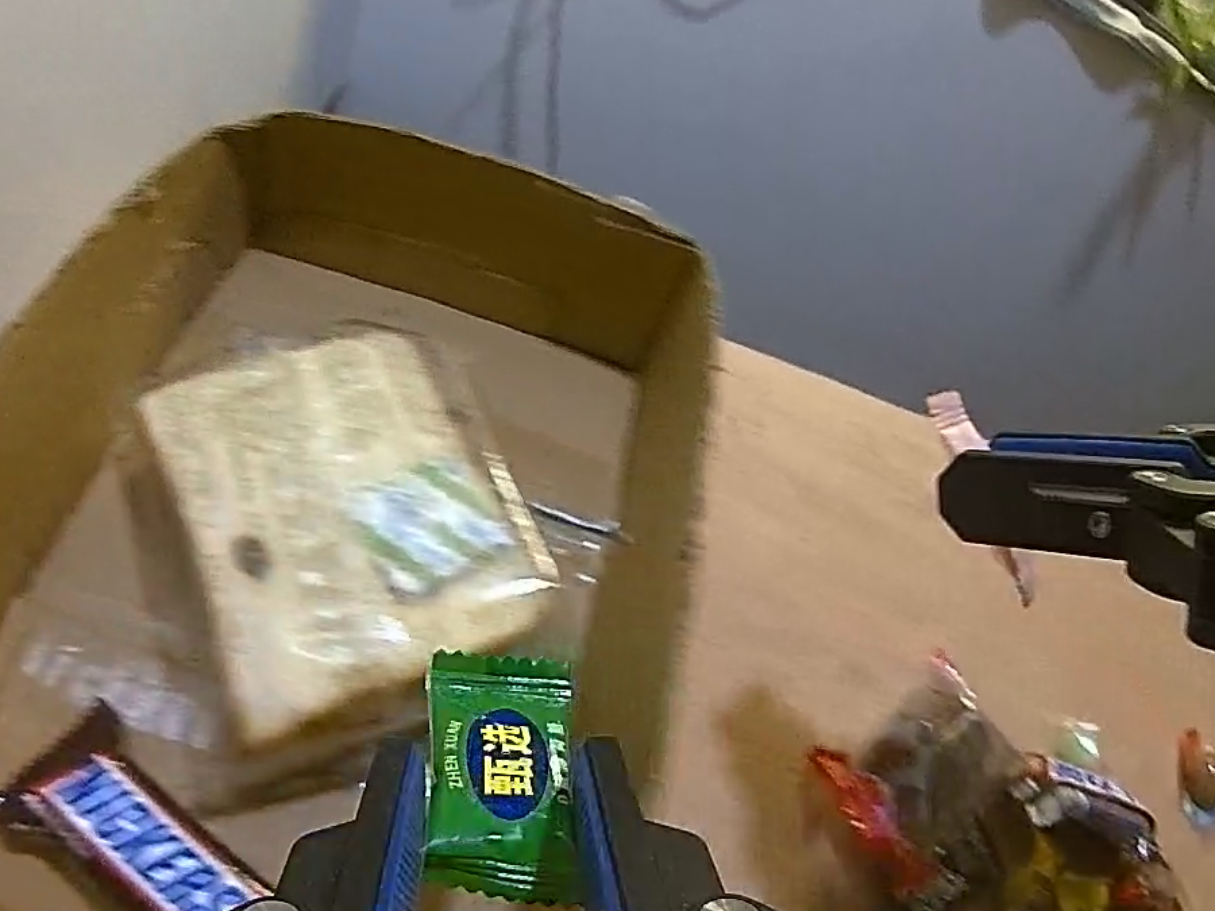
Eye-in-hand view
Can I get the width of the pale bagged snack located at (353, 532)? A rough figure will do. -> approximately 0.08m
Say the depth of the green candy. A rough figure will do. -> approximately 0.12m
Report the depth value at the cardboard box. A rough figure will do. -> approximately 0.28m
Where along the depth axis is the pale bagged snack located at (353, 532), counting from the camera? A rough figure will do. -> approximately 0.19m
